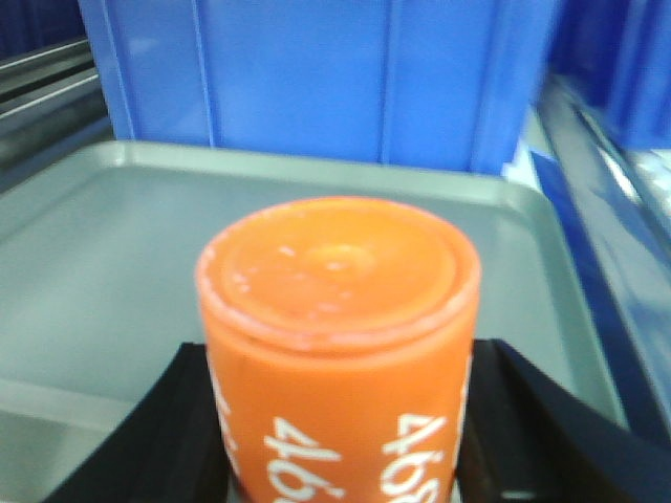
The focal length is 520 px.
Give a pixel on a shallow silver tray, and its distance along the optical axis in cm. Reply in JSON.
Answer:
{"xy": [94, 241], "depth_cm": 33.1}

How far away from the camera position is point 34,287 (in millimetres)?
292

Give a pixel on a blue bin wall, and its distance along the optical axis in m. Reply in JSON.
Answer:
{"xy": [346, 72], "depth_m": 0.374}

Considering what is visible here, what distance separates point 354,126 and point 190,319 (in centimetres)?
20.0

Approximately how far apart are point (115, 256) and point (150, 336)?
8.1 centimetres

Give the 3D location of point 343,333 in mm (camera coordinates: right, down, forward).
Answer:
(1, 13, 67)

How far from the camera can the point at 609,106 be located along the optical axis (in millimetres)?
516

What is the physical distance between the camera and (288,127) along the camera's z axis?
0.404 m

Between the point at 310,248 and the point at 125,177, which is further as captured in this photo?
the point at 125,177

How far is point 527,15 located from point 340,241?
1.014 feet

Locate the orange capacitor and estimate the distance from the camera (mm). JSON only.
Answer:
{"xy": [336, 305], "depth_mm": 73}

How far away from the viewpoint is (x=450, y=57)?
0.357 metres

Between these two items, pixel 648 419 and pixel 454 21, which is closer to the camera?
pixel 648 419

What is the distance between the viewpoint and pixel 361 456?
72 millimetres

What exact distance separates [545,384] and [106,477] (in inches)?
2.65

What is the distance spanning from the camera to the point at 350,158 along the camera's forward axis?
0.410 m

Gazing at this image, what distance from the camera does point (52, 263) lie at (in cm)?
31.1

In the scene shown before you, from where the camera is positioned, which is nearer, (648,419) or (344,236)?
(344,236)

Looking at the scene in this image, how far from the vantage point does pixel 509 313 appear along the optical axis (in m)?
0.276

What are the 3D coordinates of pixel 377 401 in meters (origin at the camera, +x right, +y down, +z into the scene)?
(0.006, 0.022, 0.068)
